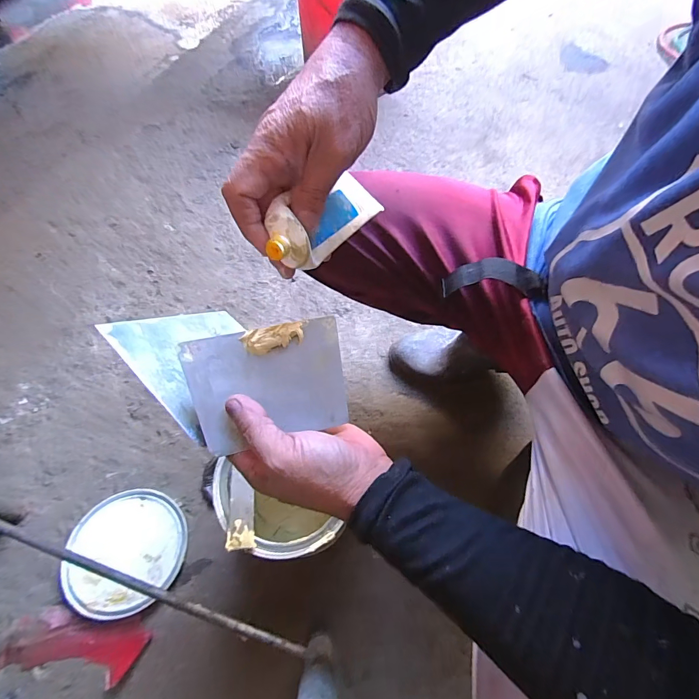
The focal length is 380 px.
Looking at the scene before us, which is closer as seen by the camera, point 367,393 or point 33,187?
point 367,393

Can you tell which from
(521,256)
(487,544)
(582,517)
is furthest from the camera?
(521,256)

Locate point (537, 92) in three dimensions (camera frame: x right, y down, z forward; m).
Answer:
(0.587, -0.800, 1.160)

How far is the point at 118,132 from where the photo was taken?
104.9cm

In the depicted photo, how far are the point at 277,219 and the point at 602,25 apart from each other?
1823 mm

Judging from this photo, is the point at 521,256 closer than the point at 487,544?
No

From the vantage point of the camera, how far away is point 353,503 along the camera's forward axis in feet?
0.789

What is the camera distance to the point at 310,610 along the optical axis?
0.505 metres

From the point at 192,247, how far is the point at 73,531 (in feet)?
1.817

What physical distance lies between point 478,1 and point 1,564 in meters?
0.814

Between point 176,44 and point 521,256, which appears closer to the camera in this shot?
point 521,256

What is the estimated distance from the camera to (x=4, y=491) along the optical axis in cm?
56.0

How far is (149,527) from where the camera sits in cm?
54.3

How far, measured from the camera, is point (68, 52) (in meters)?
1.353

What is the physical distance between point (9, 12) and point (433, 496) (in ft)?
7.732

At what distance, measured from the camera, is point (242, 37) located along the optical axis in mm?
1290

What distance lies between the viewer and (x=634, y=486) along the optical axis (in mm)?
297

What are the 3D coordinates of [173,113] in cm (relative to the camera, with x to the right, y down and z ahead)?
(-47.9, -64.4, 103.9)

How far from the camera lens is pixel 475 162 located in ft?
3.233

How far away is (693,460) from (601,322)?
0.086m

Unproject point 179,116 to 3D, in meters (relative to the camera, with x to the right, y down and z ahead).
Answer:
(-0.462, -0.634, 1.034)

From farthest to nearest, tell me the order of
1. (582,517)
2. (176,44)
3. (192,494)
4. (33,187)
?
(176,44) > (33,187) > (192,494) > (582,517)

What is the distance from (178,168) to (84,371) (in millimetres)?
563
